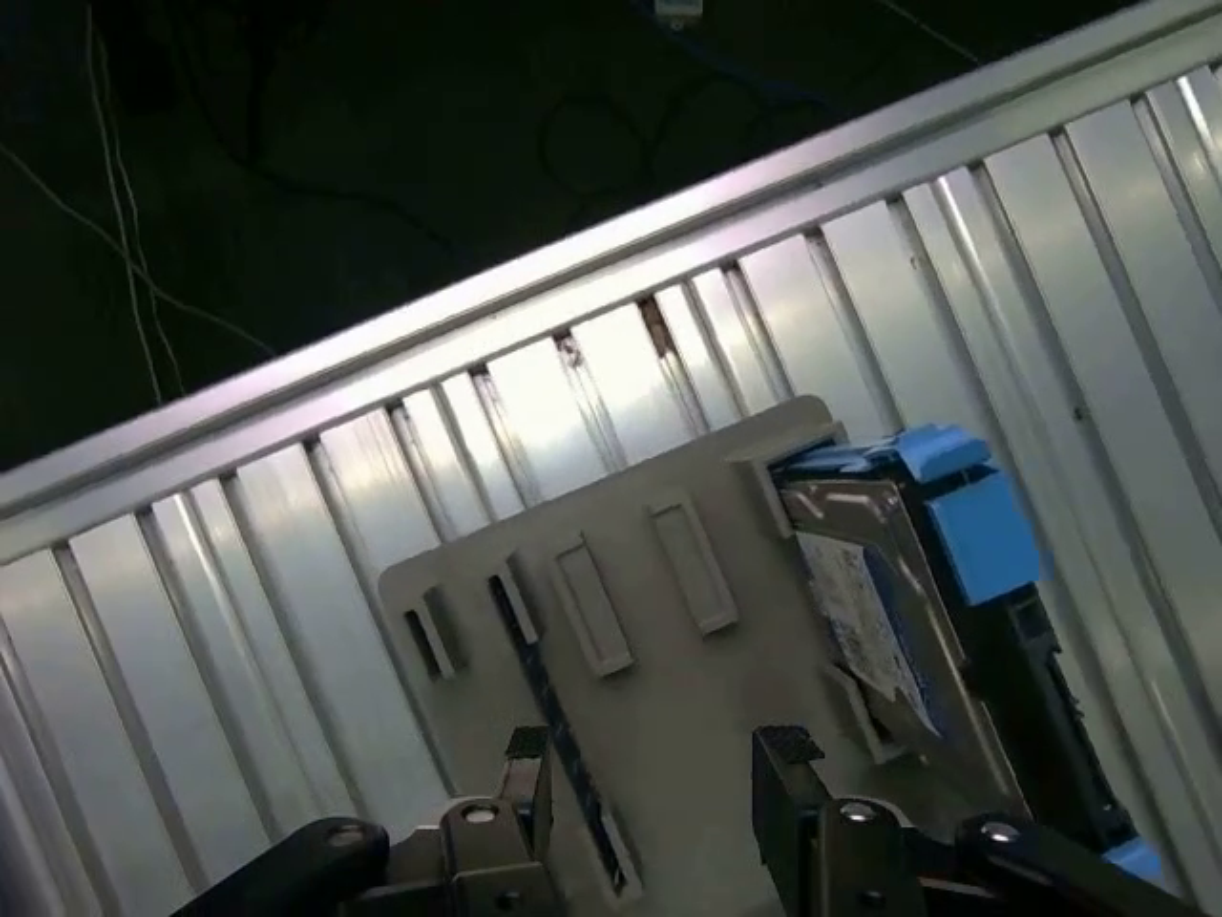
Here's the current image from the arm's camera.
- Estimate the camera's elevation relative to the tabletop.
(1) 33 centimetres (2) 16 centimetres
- (1)
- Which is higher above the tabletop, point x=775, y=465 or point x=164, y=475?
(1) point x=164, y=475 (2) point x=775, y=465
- (2)
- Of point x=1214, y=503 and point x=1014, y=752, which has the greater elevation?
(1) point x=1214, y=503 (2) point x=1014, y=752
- (2)
